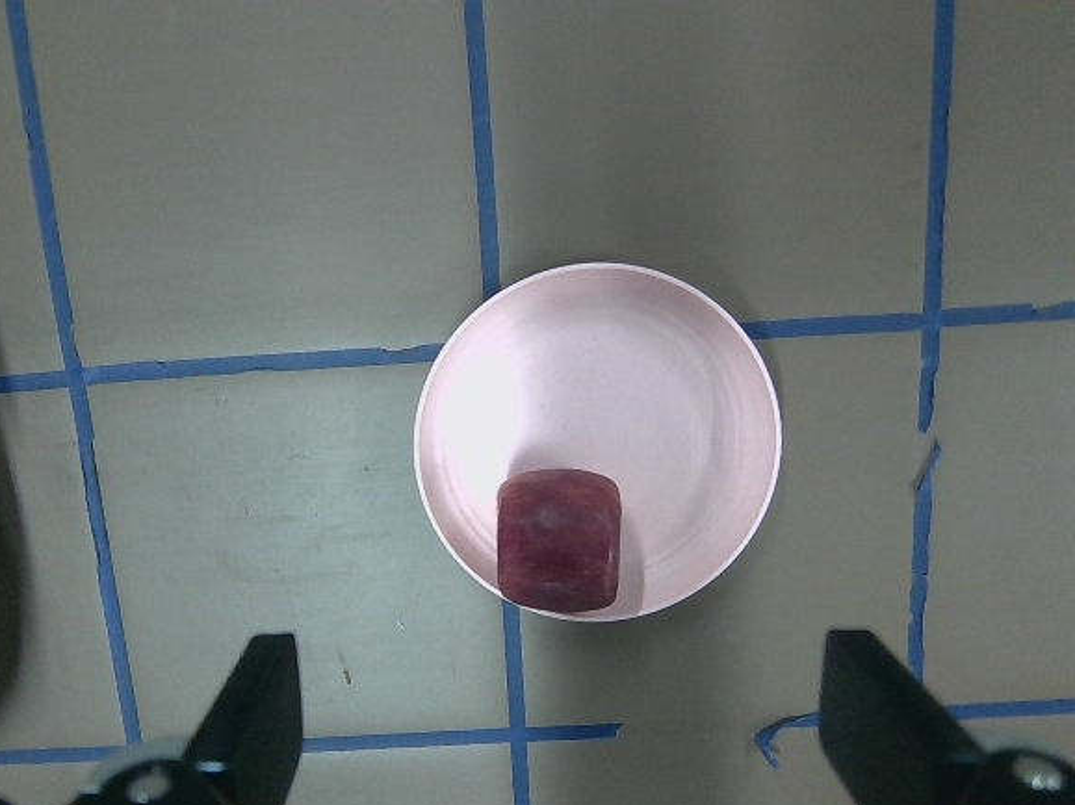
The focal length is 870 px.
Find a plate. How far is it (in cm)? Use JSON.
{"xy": [606, 370], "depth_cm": 47.9}
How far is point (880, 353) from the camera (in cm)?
47.9
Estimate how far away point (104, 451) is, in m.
0.499
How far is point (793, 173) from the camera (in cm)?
45.9
